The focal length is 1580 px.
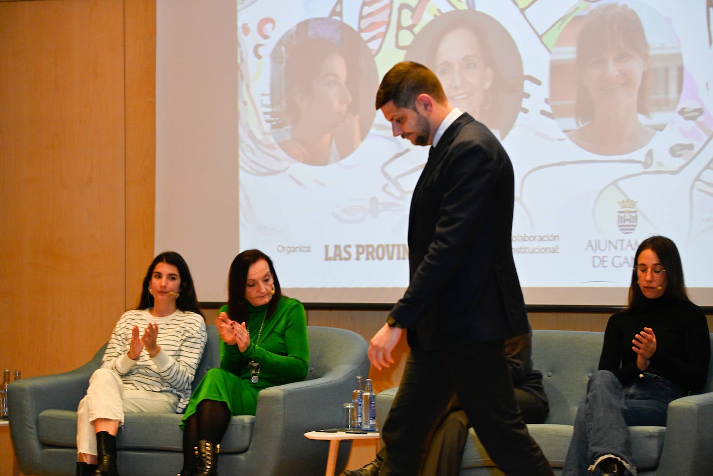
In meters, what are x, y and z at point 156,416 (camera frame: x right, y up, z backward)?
(-0.84, -0.75, -6.67)

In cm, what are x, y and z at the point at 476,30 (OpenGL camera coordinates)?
(60, 104, -790)

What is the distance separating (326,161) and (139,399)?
6.13ft

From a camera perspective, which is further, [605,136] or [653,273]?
[605,136]

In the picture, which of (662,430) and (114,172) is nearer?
(662,430)

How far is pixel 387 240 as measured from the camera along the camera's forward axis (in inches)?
319

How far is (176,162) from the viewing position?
866 centimetres

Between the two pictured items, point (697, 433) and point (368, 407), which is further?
point (368, 407)

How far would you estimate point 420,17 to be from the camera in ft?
26.3

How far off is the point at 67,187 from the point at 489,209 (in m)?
5.32

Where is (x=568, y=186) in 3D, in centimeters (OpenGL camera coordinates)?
(103, 25, -765)

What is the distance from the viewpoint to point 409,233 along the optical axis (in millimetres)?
4574

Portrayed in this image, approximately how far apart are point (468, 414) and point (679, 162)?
137 inches

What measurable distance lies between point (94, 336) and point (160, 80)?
1.55 m

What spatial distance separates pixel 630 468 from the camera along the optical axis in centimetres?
536

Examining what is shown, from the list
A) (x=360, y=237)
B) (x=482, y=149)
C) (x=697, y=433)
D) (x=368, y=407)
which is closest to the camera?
(x=482, y=149)

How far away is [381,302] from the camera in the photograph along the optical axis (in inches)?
318

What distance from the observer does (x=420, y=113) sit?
14.5 ft

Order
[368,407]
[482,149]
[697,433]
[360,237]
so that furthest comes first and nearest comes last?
[360,237], [368,407], [697,433], [482,149]

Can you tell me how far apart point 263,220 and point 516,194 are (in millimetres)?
1423

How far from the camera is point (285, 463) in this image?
6.44 m

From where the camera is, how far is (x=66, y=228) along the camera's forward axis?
9.14 meters

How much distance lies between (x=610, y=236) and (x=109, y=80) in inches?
126
